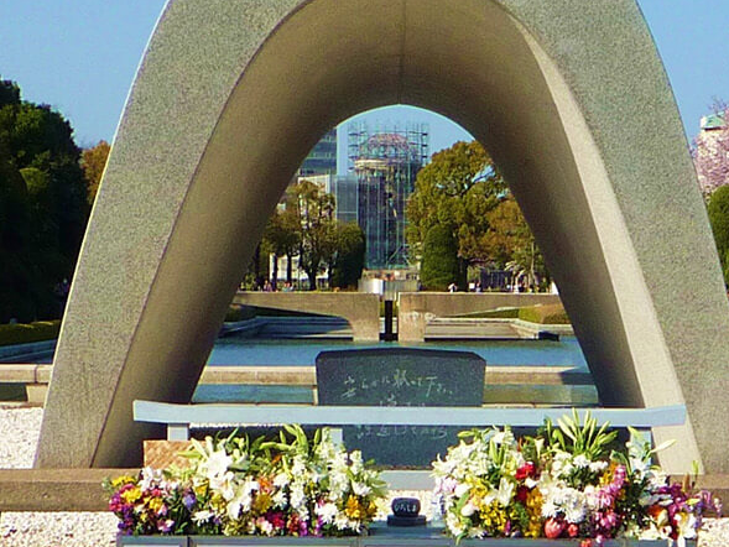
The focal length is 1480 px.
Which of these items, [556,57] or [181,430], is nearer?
[556,57]

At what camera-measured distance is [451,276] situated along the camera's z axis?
245 ft

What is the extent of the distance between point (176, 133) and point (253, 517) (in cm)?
288

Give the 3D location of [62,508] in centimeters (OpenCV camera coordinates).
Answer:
(-125, 97, 615)

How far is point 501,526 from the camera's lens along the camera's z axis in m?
5.52

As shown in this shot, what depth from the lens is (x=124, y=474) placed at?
6.48 m

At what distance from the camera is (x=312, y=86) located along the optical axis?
10.9 meters

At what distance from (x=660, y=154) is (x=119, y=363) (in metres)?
3.10

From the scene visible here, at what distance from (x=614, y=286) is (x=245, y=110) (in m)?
2.55

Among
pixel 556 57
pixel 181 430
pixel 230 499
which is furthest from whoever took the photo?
pixel 181 430

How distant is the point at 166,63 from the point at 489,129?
19.7 feet

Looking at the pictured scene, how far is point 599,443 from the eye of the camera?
18.6ft

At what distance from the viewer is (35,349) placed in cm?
3168

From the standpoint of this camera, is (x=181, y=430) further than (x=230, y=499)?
Yes

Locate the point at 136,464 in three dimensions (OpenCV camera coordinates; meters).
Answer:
(-1.39, 1.17, 9.08)

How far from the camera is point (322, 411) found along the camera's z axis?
6767 mm

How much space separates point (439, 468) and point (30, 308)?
42525 millimetres

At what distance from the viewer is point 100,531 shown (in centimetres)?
931

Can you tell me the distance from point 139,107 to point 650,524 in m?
3.72

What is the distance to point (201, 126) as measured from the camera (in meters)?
7.89

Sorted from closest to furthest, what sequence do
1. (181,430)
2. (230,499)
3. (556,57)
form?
(230,499) → (556,57) → (181,430)

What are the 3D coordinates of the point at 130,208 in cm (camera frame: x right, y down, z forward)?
(-123, -34, 788)
